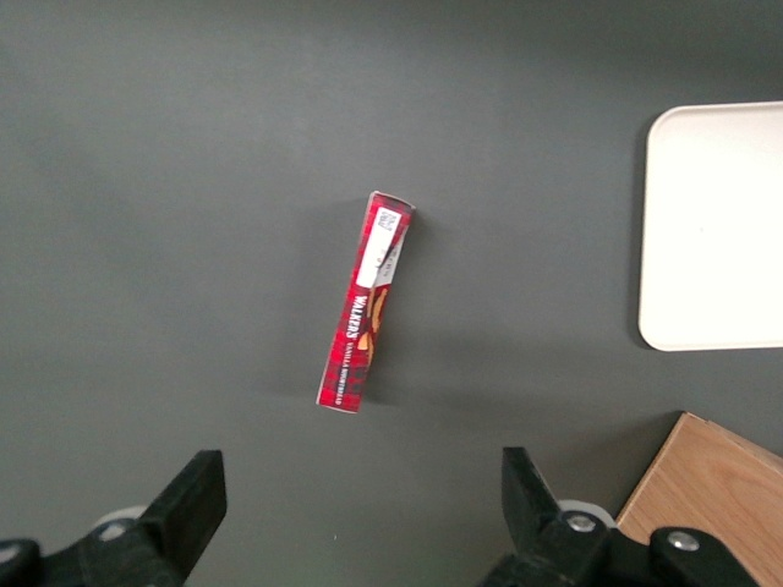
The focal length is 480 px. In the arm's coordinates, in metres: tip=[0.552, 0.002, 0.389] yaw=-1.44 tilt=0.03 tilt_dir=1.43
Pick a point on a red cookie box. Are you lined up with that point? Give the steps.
Red cookie box: at (365, 306)
Going straight down, the gripper lands at: (390, 292)
Gap right in the picture: about -0.022 m
Gap up in the picture: about 0.001 m
Picture right, in the arm's axes = (cos(yaw), sin(yaw)) = (cos(-1.44), sin(-1.44)) = (0.130, -0.991)
Picture up, in the arm's axes = (-sin(yaw), cos(yaw)) = (0.991, 0.130)
Move = gap right * picture right + gap up * picture up = -0.022 * (0.130, -0.991) + 0.001 * (0.991, 0.130) = (-0.002, 0.022) m
New position = tip + move = (0.552, 0.002) + (-0.002, 0.022) = (0.550, 0.024) m
Distance to move = sqrt((-0.002)^2 + 0.022^2) = 0.022 m
Lined up (within 0.02 m)? 0.022 >= 0.02, so no
